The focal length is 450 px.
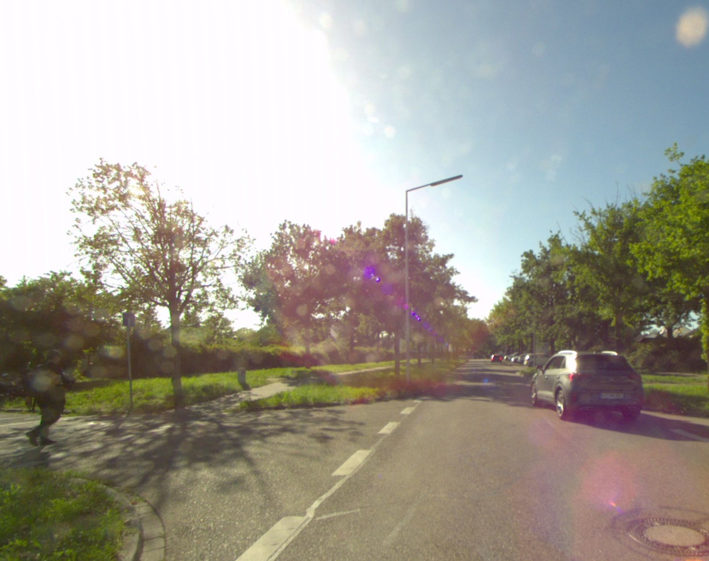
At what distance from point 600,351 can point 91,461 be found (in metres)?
52.7

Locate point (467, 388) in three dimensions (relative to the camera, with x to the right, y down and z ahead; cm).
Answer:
(530, 495, 2007)

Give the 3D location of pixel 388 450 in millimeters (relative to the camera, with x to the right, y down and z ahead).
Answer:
(605, 2943, 7603)

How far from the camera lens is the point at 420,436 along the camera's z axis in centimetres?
881

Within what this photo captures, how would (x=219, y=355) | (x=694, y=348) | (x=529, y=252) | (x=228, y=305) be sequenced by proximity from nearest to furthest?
(x=228, y=305) → (x=694, y=348) → (x=219, y=355) → (x=529, y=252)

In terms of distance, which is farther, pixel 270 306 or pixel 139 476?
pixel 270 306

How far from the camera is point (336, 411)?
13.6 meters

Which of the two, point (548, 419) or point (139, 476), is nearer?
point (139, 476)

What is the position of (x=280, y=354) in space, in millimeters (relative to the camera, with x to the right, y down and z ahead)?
(-6246, 6986, 43822)

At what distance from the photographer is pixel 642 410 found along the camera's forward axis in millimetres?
7125

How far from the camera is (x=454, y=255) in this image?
26435mm

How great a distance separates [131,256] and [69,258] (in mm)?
2954

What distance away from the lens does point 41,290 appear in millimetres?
27455

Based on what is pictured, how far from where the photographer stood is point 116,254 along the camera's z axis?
19.4m

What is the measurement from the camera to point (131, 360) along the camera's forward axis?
3171 centimetres

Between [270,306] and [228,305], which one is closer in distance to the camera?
[228,305]

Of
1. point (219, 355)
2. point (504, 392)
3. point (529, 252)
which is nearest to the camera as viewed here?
point (504, 392)

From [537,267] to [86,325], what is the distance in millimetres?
32294

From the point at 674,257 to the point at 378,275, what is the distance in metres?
15.9

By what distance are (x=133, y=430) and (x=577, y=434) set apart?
10273mm

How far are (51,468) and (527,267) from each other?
39.9 m

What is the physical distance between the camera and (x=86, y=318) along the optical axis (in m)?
27.0

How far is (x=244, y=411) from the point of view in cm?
1424
